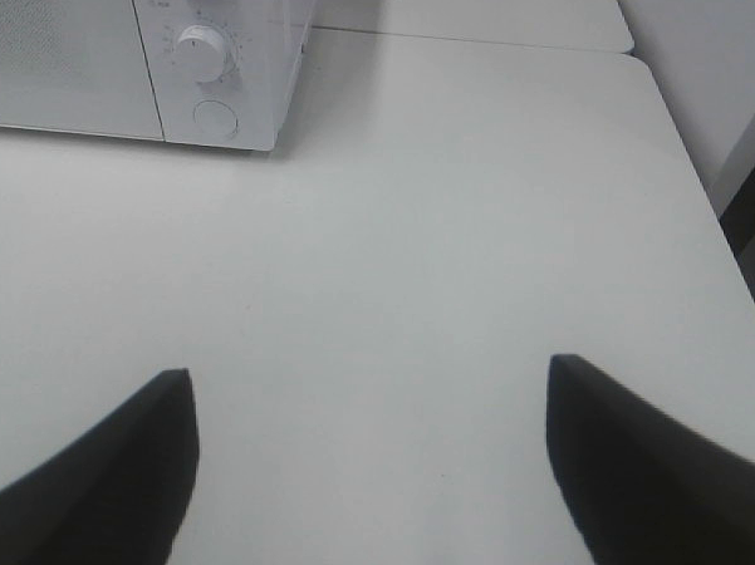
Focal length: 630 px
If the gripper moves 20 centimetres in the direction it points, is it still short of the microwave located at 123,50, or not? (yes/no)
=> Yes.
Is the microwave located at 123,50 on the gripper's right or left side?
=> left
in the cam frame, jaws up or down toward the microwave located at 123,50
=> up
